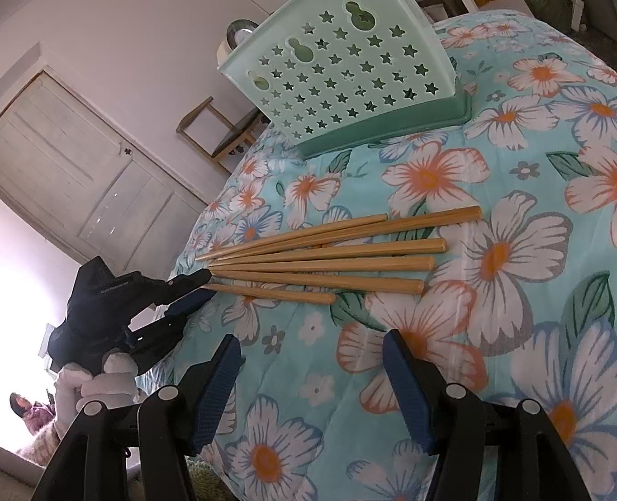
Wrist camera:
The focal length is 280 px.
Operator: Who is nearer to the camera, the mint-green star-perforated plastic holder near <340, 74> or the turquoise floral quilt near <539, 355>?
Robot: the turquoise floral quilt
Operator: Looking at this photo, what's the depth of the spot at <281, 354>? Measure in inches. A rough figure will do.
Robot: around 6 inches
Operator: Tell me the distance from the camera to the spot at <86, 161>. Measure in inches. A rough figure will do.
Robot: around 52 inches
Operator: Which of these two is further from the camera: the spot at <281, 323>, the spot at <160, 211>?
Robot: the spot at <160, 211>
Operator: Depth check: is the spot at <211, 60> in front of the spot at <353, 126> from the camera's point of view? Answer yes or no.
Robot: no
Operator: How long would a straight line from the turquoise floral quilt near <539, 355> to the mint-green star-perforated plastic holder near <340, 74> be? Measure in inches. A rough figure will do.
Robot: around 9 inches
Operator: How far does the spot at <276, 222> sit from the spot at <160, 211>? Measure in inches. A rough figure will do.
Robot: around 70 inches
